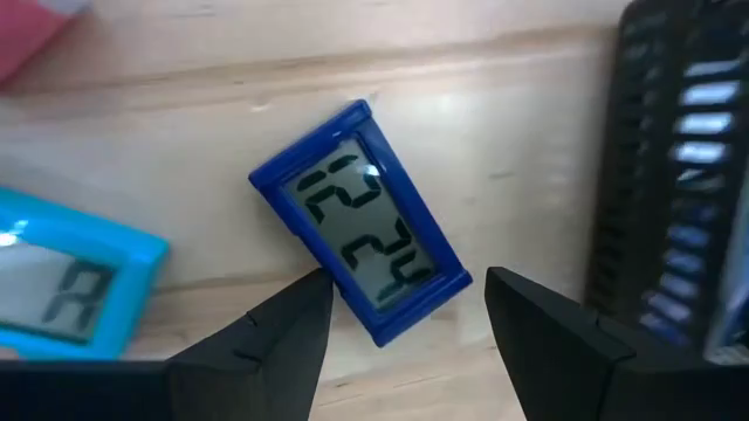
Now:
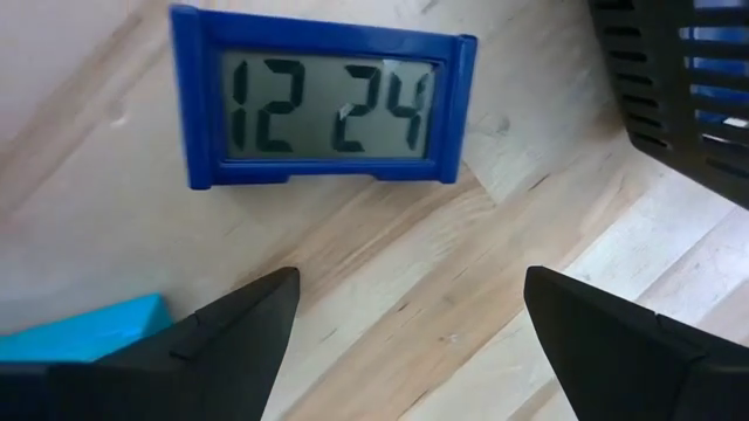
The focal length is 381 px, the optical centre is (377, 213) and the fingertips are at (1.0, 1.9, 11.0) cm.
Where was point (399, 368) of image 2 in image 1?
out of view
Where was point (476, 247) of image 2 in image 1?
[423, 370]
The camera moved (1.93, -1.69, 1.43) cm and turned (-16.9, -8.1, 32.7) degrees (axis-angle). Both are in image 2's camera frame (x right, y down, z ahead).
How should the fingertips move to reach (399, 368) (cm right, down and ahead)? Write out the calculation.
Same point in image 1: out of view, so can't triangulate
Depth by eye ~ 13.4 cm
Right of the camera = (x - centre x) * depth / focal length = (399 - 377) * 13.4 / 381 = 0.8 cm
Down from the camera = (y - centre y) * depth / focal length = (368 - 213) * 13.4 / 381 = 5.5 cm
Offset = (right, down, depth) - fingertips = (0.8, 5.5, 13.4) - (1.0, 1.9, 11.0) = (-0.2, 3.6, 2.4) cm
Would closing now pinch that exact spot? no
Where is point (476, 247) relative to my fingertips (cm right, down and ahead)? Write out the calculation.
Same point in image 1: (423, 370)
Lens distortion: small
Corrected for the turn = (423, 370) rotated by (16.9, 8.1, -32.7) degrees = (518, 196)
Shift in y = 196 - 247 = -51 px
Pixels from centre = 196 - 213 = -17 px
Depth = (focal length * move down - pixels from centre * move ahead) / shift = (381 * (-1.69) - (-17) * 1.43) / (-51) = (-643.89 - (-24.31)) / (-51) = -619.58 / (-51) = 12.1 cm
Right of the camera = (x - centre x) * depth / focal length = (476 - 377) * 12.1 / 381 = 3.1 cm
Down from the camera = (y - centre y) * depth / focal length = (247 - 213) * 12.1 / 381 = 1.1 cm
Offset = (right, down, depth) - fingertips = (3.1, 1.1, 12.1) - (1.0, 1.9, 11.0) = (2.1, -0.8, 1.1) cm
Would closing now pinch that exact spot? maybe
